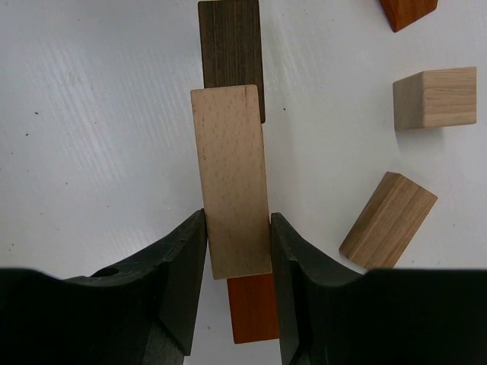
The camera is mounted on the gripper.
The gap between the jaw tips and the tan cube at (431, 99) is about 117 mm.
The TCP must translate sideways to align with the brown block at (391, 218), by 89 mm right.
The camera sees the brown block at (391, 218) at a depth of 175 mm.
